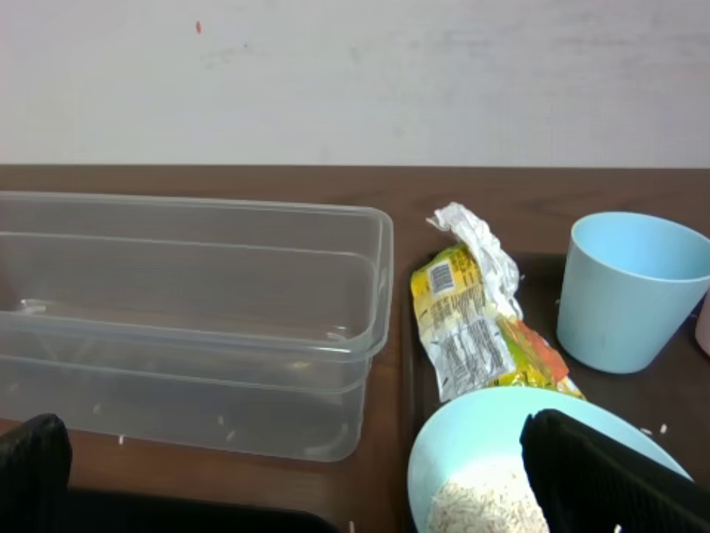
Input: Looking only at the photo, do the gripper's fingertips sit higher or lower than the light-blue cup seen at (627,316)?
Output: lower
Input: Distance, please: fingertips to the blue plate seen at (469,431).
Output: about 0.179 metres
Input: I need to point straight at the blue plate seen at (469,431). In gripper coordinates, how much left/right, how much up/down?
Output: right 0.088 metres / down 0.110 metres
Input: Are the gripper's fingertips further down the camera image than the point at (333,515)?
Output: no
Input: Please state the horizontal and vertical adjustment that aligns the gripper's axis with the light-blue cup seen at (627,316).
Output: right 0.189 metres / down 0.073 metres
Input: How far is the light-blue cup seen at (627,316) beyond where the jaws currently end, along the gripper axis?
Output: about 0.162 metres
